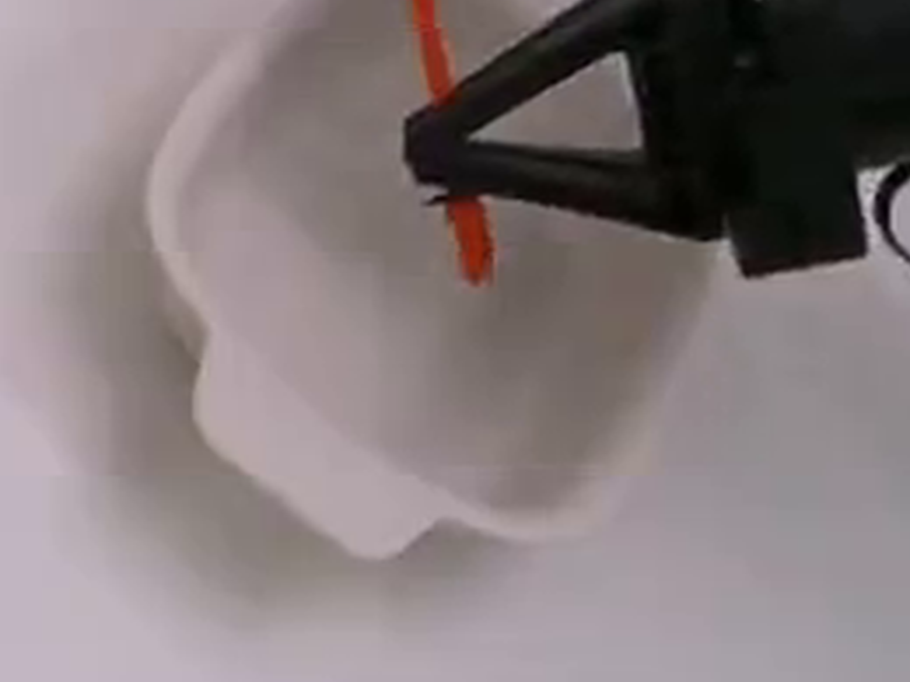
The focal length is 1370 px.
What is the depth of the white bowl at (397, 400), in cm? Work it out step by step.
Physical size ≈ 14.1 cm
Edge pixels: (195, 96), (610, 492)
Size in the image = √((610 - 195)² + (492 - 96)²) = 574 px
Depth = focal length × physical size / size in the image = 1370 × 14.1 / 574 = 33.7 cm
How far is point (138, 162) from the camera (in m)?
0.37
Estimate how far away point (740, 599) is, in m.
0.39
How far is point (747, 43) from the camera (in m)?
0.31
